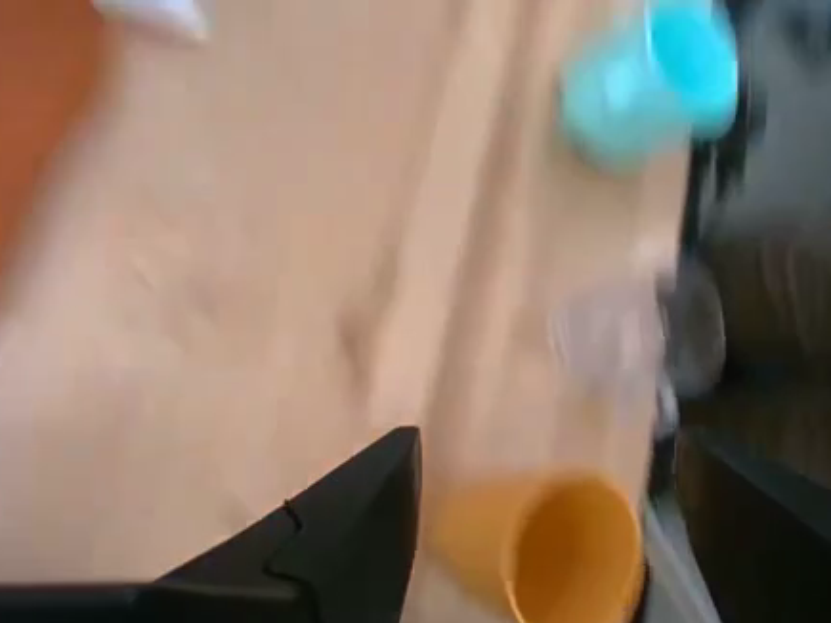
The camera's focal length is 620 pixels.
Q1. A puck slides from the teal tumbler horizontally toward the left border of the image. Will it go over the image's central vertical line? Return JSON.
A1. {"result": "yes"}

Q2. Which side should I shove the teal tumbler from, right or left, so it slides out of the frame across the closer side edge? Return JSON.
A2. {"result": "left"}

